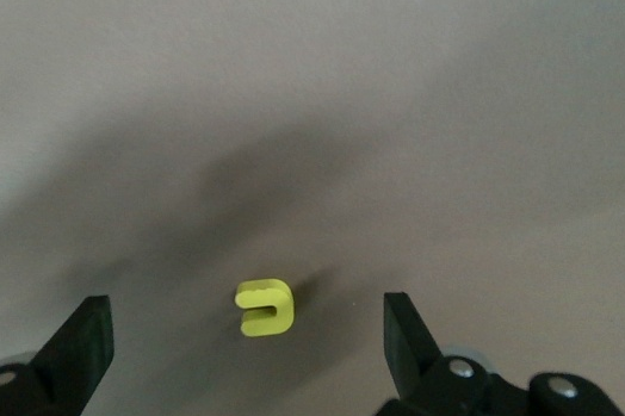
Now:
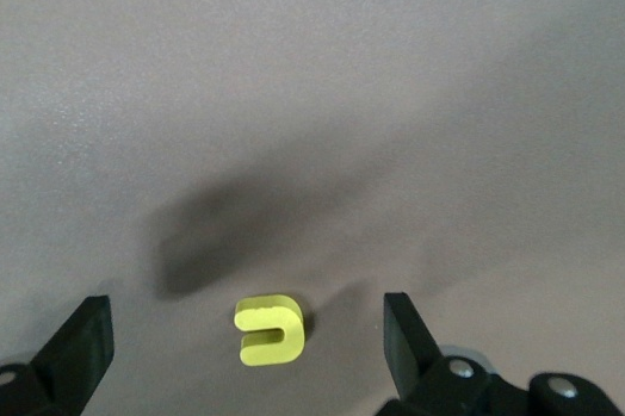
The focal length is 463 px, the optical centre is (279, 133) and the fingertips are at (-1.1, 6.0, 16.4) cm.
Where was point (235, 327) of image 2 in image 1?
[236, 305]
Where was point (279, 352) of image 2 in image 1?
[273, 325]
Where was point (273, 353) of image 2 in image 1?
[268, 326]
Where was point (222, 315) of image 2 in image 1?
[225, 289]
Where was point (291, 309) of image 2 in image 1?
[283, 290]
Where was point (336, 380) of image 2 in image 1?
[322, 348]
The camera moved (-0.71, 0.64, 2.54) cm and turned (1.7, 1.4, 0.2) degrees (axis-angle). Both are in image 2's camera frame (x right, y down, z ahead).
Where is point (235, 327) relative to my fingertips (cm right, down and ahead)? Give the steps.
In image 1: (236, 305)
Lens distortion: small, but the point shifts too little to triangulate reliably
Depth: about 17.2 cm
Right of the camera = (x - centre x) * depth / focal length = (235 - 279) * 17.2 / 463 = -1.6 cm
Down from the camera = (y - centre y) * depth / focal length = (327 - 133) * 17.2 / 463 = 7.2 cm
From the fingertips = (right, down, depth) - fingertips = (-1.6, 7.2, 17.2) - (-1.1, 6.0, 16.4) = (-0.5, 1.2, 0.8) cm
Would the fingertips close on that exact spot? maybe
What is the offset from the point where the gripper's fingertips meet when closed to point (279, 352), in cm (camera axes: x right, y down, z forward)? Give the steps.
In image 1: (273, 325)
Lens distortion: small
With the camera's turn undone = (273, 325) rotated by (-1.7, -1.4, -0.2) degrees = (262, 341)
Parallax in x = 262 - 279 = -17 px
Pixels from centre = 262 - 279 = -17 px
Depth = (focal length * move right - pixels from centre * move ahead) / parallax = (463 * (-0.71) - (-17) * 2.54) / (-17) = (-328.73 - (-43.18)) / (-17) = -285.55 / (-17) = 16.8 cm
Right of the camera = (x - centre x) * depth / focal length = (279 - 279) * 16.8 / 463 = 0.0 cm
Down from the camera = (y - centre y) * depth / focal length = (352 - 133) * 16.8 / 463 = 7.9 cm
From the fingertips = (right, down, depth) - fingertips = (0.0, 7.9, 16.8) - (-1.1, 6.0, 16.4) = (1.1, 1.9, 0.4) cm
Would the fingertips close on that exact spot? no
